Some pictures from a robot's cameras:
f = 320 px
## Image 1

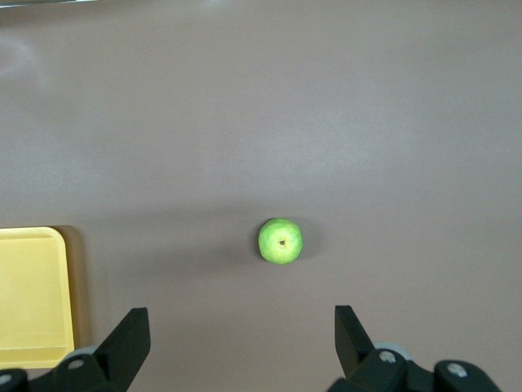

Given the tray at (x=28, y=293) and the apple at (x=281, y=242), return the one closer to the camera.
the apple
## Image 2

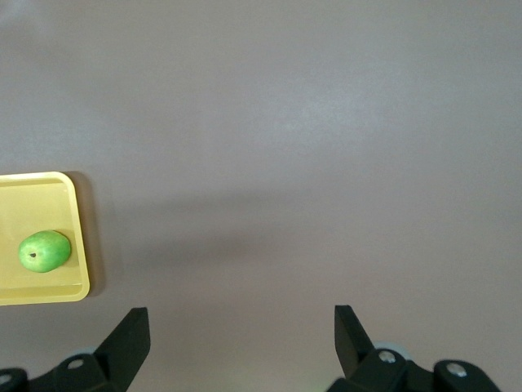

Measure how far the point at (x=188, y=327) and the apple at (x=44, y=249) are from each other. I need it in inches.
12.5 inches
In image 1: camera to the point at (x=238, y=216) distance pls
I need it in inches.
22.9 inches
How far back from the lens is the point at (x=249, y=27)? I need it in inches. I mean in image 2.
22.3 inches
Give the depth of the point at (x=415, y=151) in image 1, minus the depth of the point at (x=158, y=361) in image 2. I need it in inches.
-4.9 inches
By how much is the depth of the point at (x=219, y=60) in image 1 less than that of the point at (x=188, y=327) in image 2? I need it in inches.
4.3 inches
